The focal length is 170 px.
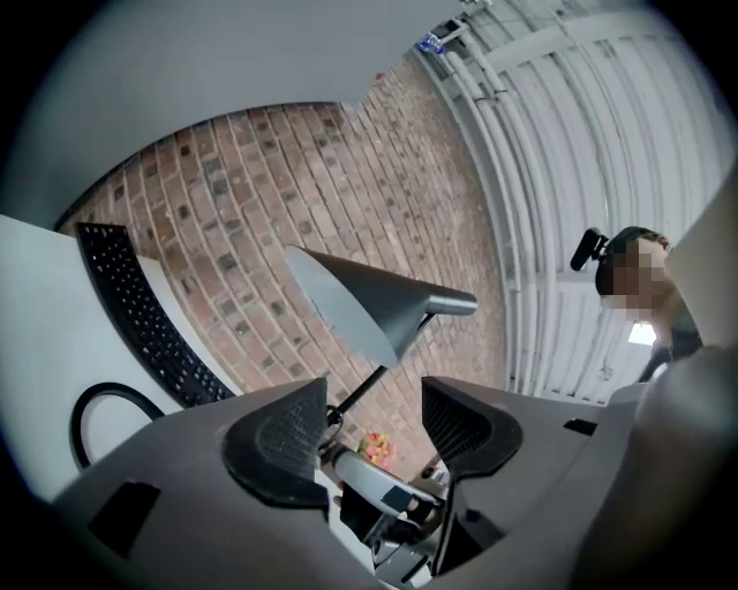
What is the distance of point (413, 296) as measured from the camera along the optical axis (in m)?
0.163

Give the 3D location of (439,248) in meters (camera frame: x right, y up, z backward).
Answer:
(0.322, 0.226, -0.802)

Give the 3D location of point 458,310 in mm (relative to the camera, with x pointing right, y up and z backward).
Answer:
(134, -25, -259)

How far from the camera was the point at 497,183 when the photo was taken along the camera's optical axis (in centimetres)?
105.4

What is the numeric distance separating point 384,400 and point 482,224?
4.144 ft

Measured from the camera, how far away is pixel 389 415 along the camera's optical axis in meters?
0.699

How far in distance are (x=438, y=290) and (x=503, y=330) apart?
1.735m

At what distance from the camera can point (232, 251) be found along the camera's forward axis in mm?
368

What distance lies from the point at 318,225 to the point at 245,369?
46.6cm

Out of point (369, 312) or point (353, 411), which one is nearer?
point (369, 312)

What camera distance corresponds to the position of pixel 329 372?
0.537 metres

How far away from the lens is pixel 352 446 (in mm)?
601

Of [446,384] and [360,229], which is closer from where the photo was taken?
[446,384]

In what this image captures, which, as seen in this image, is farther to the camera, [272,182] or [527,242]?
[527,242]

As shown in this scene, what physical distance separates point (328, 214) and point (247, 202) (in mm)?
233

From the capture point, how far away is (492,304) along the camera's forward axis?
1.236 meters

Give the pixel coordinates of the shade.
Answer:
(358,305)

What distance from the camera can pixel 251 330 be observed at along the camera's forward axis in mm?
407
